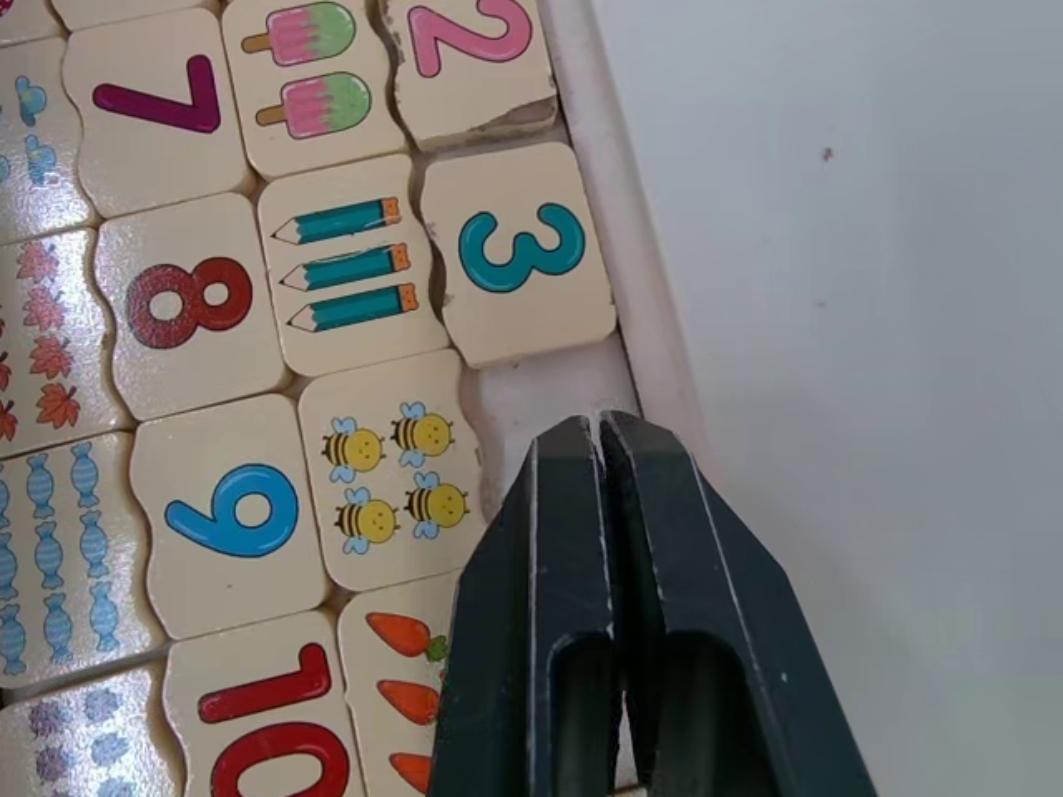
Q: I'd like the distance from the camera to the tile at <349, 253>.
a) 109 mm
b) 173 mm
A: a
Q: Width of the tile at <349, 253> please.
A: 27 mm
